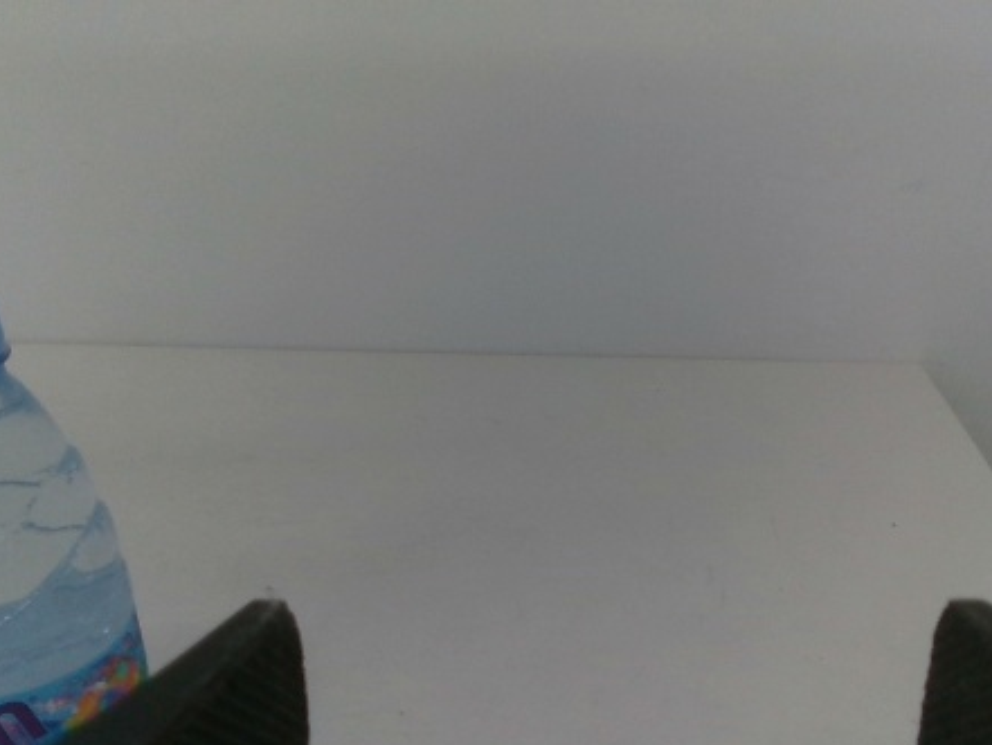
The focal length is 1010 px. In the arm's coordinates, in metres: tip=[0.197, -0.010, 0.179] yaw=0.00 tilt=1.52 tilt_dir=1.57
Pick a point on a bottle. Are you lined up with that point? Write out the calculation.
Bottle: at (5, 608)
Where the gripper would land if lowered vertically: below the image
Offset right in the image ≈ -0.154 m
Offset up in the image ≈ 0.132 m
Image right, in the arm's axes = (cos(yaw), sin(yaw)) = (cos(0.00), sin(0.00)) = (1.000, 0.000)
Image up, in the arm's axes = (-sin(yaw), cos(yaw)) = (0.000, 1.000)
Move = offset right · image right + offset up · image up = -0.154 · (1.000, 0.000) + 0.132 · (0.000, 1.000) = (-0.154, 0.132) m
Target = tip + move = (0.197, -0.010) + (-0.154, 0.132) = (0.043, 0.122) m
Length of the move = √((-0.154)² + 0.132²) = 0.203 m
Lined up (within 0.02 m)? 0.203 ≥ 0.02, so no
